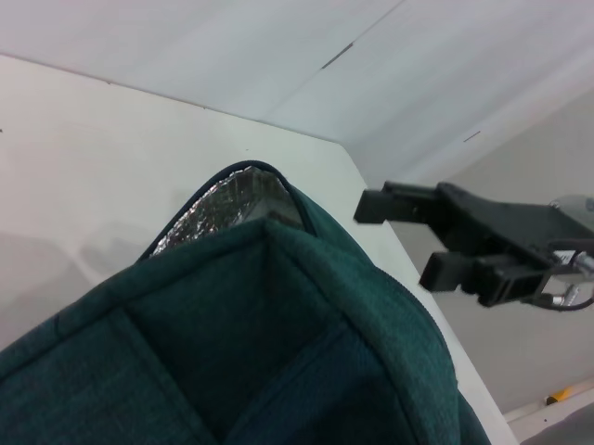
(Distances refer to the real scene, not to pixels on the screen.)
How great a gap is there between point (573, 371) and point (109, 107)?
1.431 meters

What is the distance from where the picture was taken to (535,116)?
1.398 metres

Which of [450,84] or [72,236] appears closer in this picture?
[72,236]

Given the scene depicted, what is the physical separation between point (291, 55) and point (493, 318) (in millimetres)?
1167

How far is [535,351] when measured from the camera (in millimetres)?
1507

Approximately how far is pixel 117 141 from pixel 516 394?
1.429 metres

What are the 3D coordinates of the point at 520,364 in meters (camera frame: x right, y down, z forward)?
(0.612, 0.374, 1.525)

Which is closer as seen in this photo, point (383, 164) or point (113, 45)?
point (113, 45)

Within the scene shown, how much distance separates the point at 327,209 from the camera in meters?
0.728

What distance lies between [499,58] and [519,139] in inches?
28.06

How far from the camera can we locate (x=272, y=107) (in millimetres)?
664

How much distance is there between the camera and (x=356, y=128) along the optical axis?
863 mm

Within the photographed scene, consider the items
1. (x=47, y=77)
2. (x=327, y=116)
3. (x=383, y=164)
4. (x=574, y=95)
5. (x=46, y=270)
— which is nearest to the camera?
(x=46, y=270)

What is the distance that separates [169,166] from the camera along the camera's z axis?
1.621ft

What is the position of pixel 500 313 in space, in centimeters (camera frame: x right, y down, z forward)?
(55.6, 23.6, 151.2)

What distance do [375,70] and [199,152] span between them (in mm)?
276

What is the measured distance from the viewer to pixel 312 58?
0.599 m

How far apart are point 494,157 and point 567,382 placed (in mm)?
627

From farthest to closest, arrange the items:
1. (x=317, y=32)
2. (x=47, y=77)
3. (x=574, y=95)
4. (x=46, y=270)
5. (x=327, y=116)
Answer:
(x=574, y=95)
(x=327, y=116)
(x=317, y=32)
(x=47, y=77)
(x=46, y=270)

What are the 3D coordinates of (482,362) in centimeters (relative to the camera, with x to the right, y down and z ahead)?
(52.1, 37.7, 155.4)

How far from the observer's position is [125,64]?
0.469 metres

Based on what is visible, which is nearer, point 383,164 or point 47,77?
point 47,77

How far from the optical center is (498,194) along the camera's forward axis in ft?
5.139
